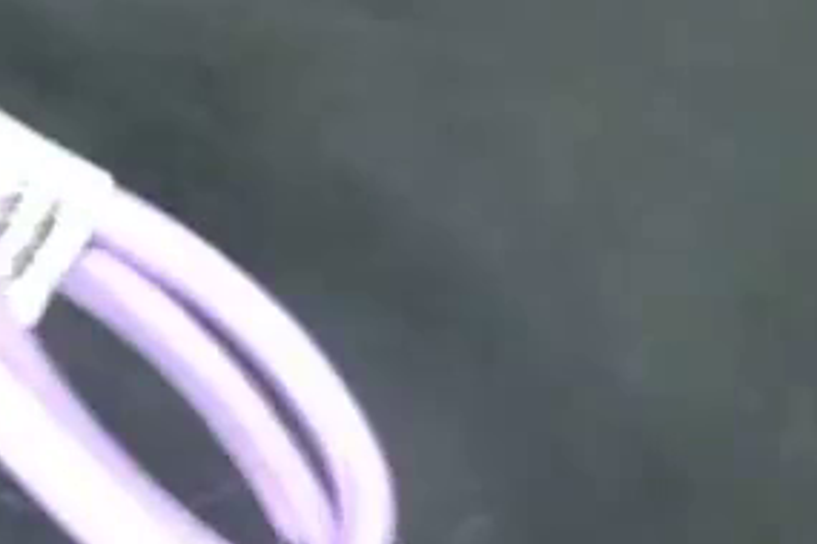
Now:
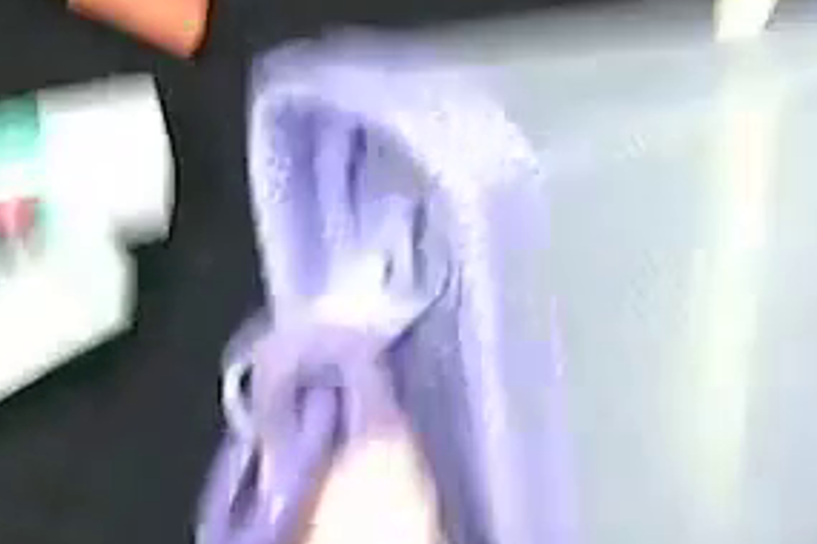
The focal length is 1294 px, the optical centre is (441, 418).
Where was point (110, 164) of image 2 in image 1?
out of view
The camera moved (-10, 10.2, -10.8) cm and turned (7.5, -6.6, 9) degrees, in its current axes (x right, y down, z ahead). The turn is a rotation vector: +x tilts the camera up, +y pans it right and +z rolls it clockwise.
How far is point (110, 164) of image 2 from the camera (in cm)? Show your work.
Same point in image 1: out of view, so can't triangulate
Depth ≈ 24.0 cm
